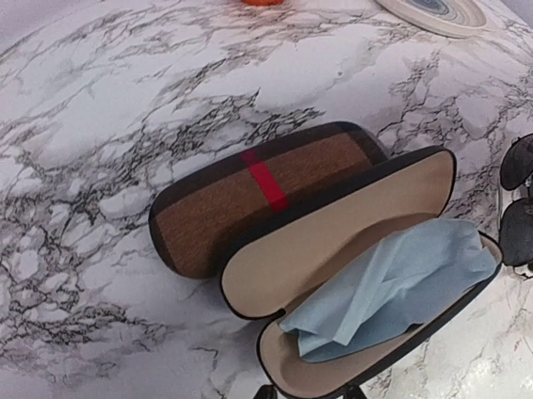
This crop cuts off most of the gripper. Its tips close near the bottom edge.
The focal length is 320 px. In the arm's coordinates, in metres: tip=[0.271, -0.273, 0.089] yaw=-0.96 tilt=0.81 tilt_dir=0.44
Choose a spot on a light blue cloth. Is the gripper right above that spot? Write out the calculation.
Light blue cloth: pixel (409, 278)
Going straight down, the gripper lands at: (293, 382)
Gap right in the picture ≈ 0.070 m
Gap up in the picture ≈ 0.055 m
Picture right, in the arm's axes = (cos(yaw), sin(yaw)) = (cos(-0.96), sin(-0.96)) = (0.574, -0.819)
Picture up, in the arm's axes = (-sin(yaw), cos(yaw)) = (0.819, 0.574)
Move = gap right · picture right + gap up · picture up = 0.070 · (0.574, -0.819) + 0.055 · (0.819, 0.574) = (0.085, -0.026) m
Goal = tip + move = (0.271, -0.273) + (0.085, -0.026) = (0.356, -0.299) m
Distance to move = √(0.085² + (-0.026)²) = 0.089 m
Lined up (within 0.02 m)? 0.089 ≥ 0.02, so no
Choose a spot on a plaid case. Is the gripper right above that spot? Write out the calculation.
Plaid case: pixel (198, 215)
Going straight down, the gripper lands at: (293, 382)
Gap right in the picture ≈ -0.049 m
Gap up in the picture ≈ 0.083 m
Picture right, in the arm's axes = (cos(yaw), sin(yaw)) = (cos(-0.96), sin(-0.96)) = (0.574, -0.819)
Picture up, in the arm's axes = (-sin(yaw), cos(yaw)) = (0.819, 0.574)
Move = gap right · picture right + gap up · picture up = -0.049 · (0.574, -0.819) + 0.083 · (0.819, 0.574) = (0.040, 0.088) m
Goal = tip + move = (0.271, -0.273) + (0.040, 0.088) = (0.311, -0.185) m
Distance to move = √(0.040² + 0.088²) = 0.097 m
Lined up (within 0.02 m)? 0.097 ≥ 0.02, so no
